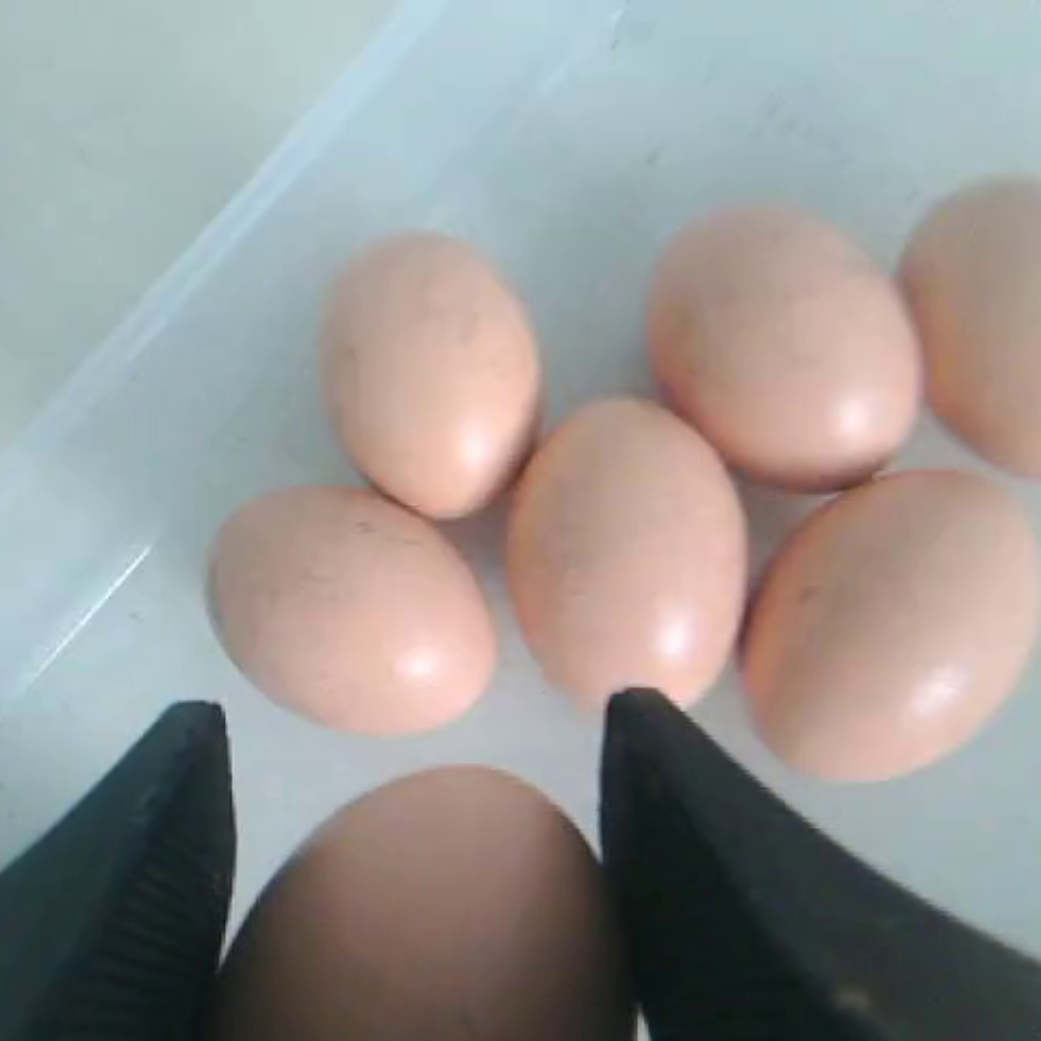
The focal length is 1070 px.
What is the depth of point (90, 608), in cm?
23.4
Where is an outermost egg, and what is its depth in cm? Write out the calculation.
Pixel: (1011, 326)
Edge pixels: (998, 181), (998, 465)
Apparent span = 465 - 181 = 284 px
Actual span: about 5.1 cm
Depth = focal length * actual span / apparent span = 1070 * 5.1 / 284 = 19.2 cm
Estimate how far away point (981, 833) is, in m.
0.207
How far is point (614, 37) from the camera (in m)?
0.248
